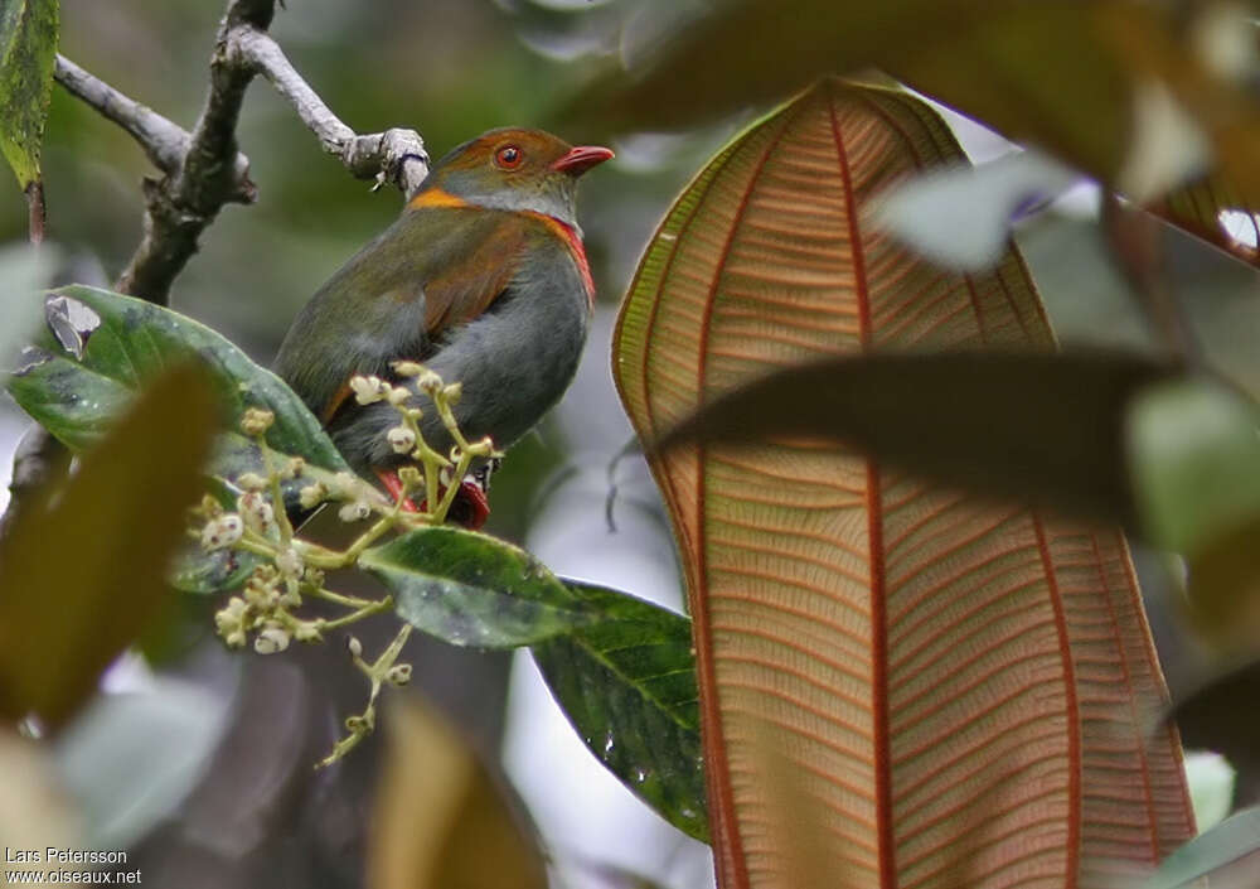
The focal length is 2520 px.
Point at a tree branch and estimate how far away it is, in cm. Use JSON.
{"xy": [326, 127], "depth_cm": 76.1}
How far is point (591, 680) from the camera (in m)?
0.560
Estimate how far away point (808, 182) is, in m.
0.460
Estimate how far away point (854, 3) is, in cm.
36.0
